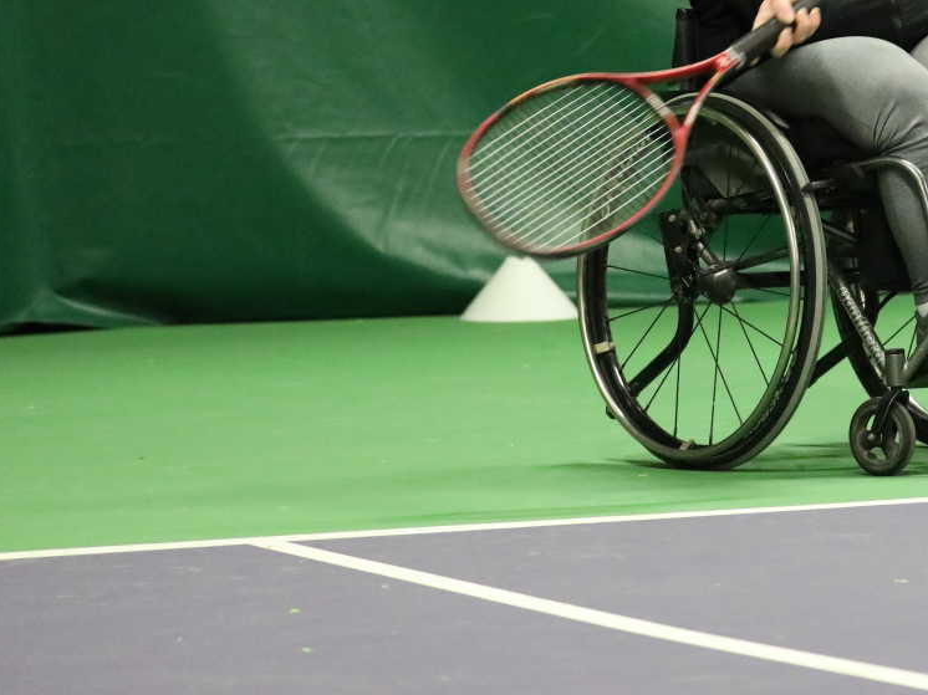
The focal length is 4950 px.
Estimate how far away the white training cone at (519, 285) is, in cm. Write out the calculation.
Endpoints: (460, 315), (577, 315)
Actual span ≈ 23.1 cm
Apparent span = 577 − 460 = 117 px
Distance from the camera = focal length × actual span / apparent span = 4950 × 23.1 / 117 = 977.3 cm
